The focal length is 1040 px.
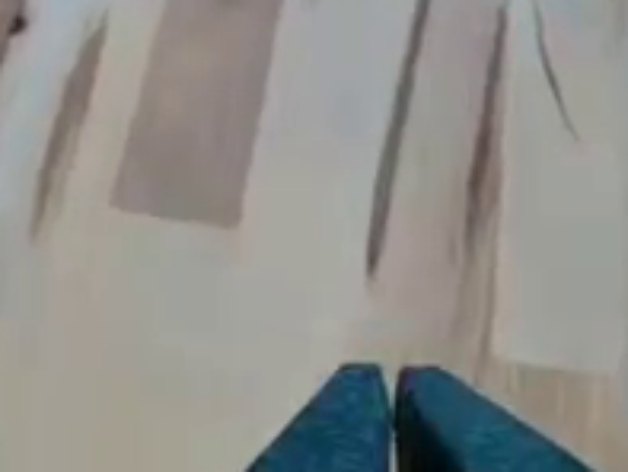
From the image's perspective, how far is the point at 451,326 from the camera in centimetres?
34.8

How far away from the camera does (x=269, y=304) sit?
341 mm

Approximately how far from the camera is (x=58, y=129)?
0.362m

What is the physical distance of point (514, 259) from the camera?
0.365 metres

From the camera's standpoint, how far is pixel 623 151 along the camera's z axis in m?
0.398

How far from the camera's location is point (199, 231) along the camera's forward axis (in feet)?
1.150

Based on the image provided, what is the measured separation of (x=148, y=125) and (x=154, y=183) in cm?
2.4

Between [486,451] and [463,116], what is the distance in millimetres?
321

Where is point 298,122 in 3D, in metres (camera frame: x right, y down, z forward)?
(-0.006, -0.041, 0.380)

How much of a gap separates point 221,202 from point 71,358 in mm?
76

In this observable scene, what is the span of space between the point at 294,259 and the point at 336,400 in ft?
0.840

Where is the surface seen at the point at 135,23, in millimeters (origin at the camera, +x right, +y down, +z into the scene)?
(-68, -81, 391)

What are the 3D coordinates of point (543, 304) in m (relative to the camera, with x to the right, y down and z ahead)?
(0.078, 0.024, 0.358)

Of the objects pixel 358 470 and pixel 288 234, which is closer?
pixel 358 470

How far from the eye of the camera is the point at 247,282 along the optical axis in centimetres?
34.4

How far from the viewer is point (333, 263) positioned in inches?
13.88

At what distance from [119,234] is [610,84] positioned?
0.670 ft

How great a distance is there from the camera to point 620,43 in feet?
1.403

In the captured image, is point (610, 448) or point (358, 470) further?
point (610, 448)

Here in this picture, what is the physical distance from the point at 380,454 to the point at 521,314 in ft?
0.916
